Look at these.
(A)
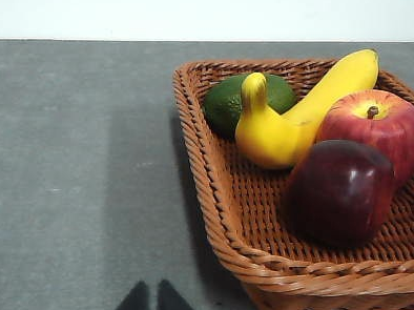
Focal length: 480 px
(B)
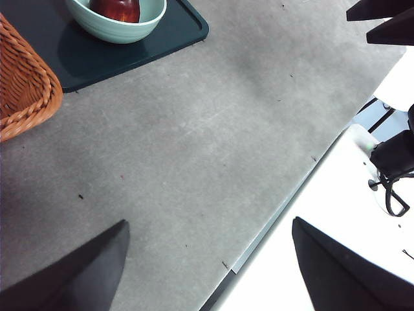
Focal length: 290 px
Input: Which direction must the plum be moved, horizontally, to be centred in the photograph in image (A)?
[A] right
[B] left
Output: [B]
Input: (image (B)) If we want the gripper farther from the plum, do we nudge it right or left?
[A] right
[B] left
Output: [A]
